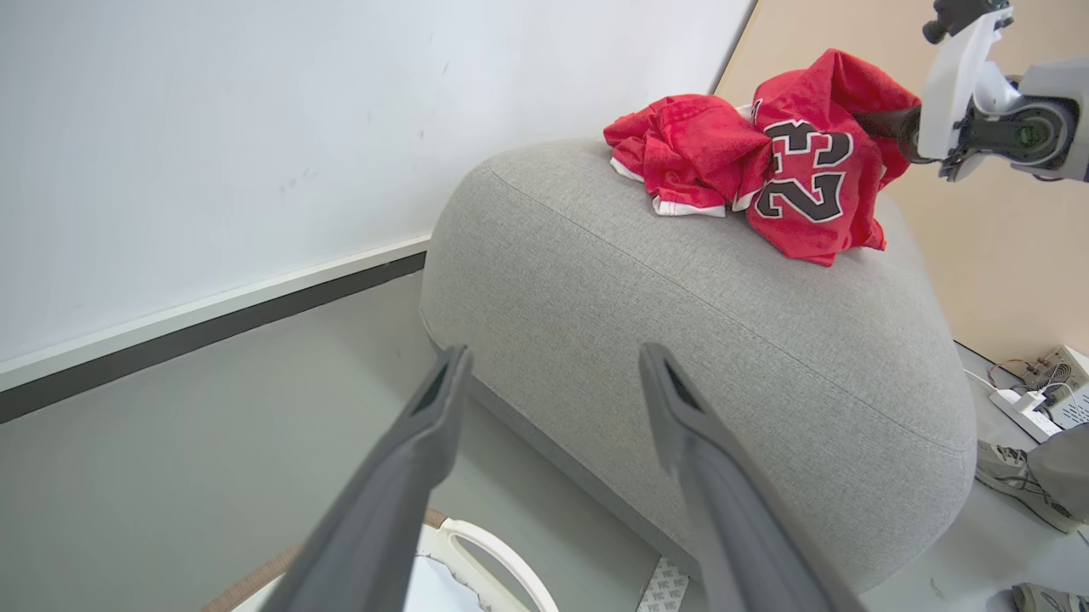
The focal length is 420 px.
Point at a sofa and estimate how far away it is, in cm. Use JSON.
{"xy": [681, 322], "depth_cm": 34.4}
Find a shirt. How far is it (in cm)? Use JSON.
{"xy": [808, 184], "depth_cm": 34.8}
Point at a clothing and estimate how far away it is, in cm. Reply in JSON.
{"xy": [681, 150], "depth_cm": 39.1}
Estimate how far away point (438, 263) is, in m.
0.465
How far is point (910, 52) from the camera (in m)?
1.097
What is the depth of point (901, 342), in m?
0.341
